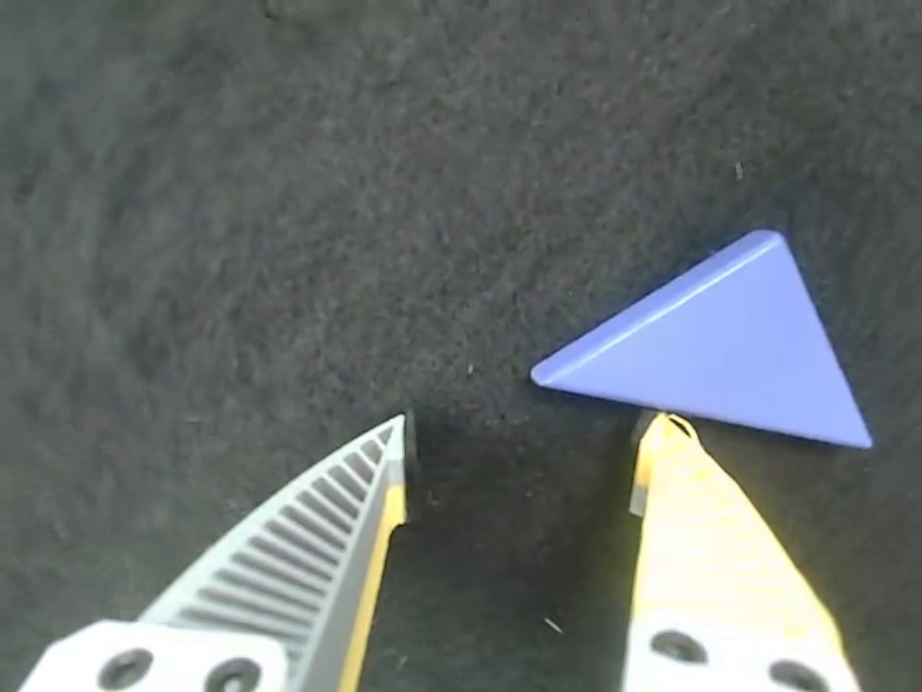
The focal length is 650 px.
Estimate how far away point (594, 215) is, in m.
0.116
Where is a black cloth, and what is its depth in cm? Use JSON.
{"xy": [218, 172], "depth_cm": 10.8}
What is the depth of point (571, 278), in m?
0.118
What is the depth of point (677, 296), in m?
0.116
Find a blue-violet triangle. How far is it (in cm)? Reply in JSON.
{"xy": [713, 345], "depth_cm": 11.7}
